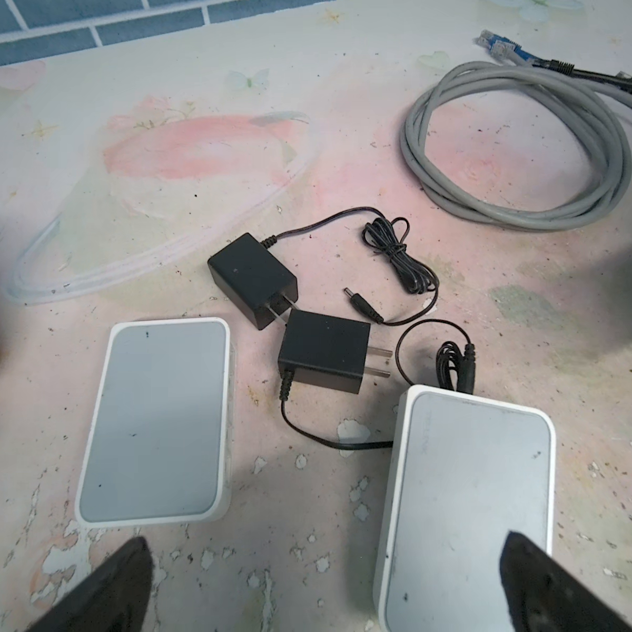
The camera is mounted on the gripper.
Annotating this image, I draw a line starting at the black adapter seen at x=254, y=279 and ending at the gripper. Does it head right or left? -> right
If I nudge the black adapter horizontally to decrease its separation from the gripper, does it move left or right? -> right
